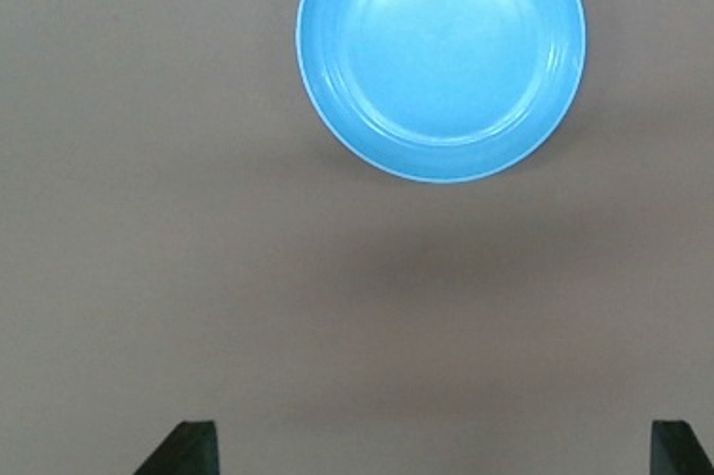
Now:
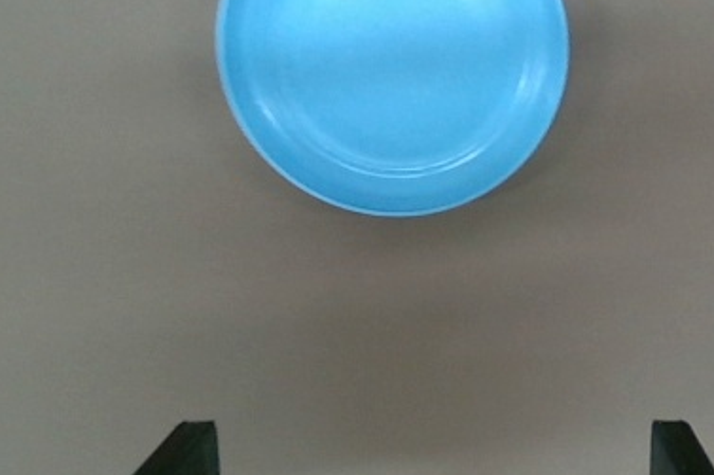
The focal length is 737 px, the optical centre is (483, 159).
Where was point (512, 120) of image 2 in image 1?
[538, 101]
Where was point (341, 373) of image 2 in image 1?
[387, 329]
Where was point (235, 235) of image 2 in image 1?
[301, 201]
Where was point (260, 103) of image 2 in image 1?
[329, 85]
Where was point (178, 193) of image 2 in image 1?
[255, 163]
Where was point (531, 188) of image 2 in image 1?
[554, 163]
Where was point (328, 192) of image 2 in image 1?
[382, 160]
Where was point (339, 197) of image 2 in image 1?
[391, 166]
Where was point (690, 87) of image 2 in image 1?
[691, 77]
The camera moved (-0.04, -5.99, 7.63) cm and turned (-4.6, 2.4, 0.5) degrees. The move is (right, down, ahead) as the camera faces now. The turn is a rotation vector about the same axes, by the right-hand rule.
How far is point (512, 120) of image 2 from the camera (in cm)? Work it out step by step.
Match in image 1: (538, 101)
Lens distortion: small
Corrected for the turn = (538, 101) rotated by (4.6, -2.4, -0.5) degrees = (507, 41)
Parallax in y = 41 - 120 = -79 px
Pixels from centre = 41 - 159 = -118 px
Depth = (focal length * move down - pixels from centre * move ahead) / parallax = (737 * (-5.99) - (-118) * 7.63) / (-79) = (-4414.63 - (-900.34)) / (-79) = -3514.29 / (-79) = 44.5 cm
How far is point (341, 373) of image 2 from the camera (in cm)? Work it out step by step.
Match in image 1: (387, 329)
Lens distortion: small
Corrected for the turn = (387, 329) rotated by (4.6, -2.4, -0.5) degrees = (358, 269)
Parallax in y = 269 - 373 = -104 px
Pixels from centre = 269 - 159 = 110 px
Depth = (focal length * move down - pixels from centre * move ahead) / parallax = (737 * (-5.99) - 110 * 7.63) / (-104) = (-4414.63 - 839.3) / (-104) = -5253.93 / (-104) = 50.5 cm
